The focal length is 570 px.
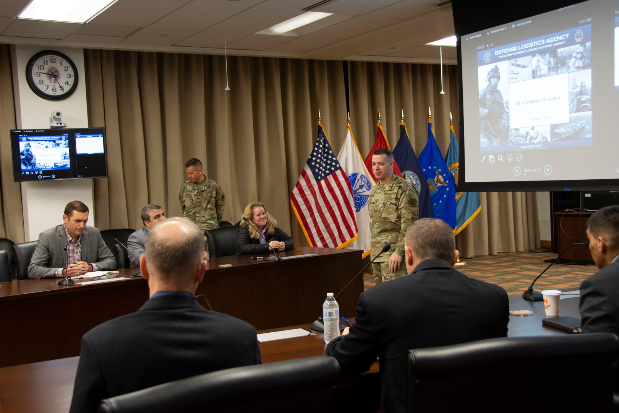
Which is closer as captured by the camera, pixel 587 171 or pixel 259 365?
pixel 259 365

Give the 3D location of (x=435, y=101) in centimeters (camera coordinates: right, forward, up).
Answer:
(191, 862, 159)

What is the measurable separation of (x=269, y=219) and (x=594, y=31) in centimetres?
295

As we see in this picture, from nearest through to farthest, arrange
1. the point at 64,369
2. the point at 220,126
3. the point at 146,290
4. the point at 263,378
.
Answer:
the point at 263,378 → the point at 64,369 → the point at 146,290 → the point at 220,126

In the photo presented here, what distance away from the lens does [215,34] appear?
5.76 metres

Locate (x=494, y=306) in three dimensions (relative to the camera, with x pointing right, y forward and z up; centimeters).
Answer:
(58, 176, -31)

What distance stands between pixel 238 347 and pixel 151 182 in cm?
541

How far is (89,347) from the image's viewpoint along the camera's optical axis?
1.26 meters

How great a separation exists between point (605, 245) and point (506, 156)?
162 cm

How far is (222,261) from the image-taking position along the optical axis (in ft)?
15.2

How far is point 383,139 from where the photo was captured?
758cm

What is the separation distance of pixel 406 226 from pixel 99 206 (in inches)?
139

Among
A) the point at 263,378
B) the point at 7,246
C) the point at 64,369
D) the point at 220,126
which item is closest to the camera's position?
the point at 263,378

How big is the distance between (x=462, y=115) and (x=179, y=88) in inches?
147

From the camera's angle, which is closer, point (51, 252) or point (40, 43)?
point (51, 252)

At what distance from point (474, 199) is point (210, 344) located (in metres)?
7.20

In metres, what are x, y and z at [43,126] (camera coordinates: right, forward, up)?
(-2.66, 5.67, 0.81)

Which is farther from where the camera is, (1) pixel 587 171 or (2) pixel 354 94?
(2) pixel 354 94

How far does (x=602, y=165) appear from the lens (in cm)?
327

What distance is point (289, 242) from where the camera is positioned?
16.9 ft

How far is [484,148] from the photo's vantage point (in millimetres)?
3996

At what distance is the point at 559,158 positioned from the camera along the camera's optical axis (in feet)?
11.4

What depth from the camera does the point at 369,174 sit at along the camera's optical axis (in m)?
7.36
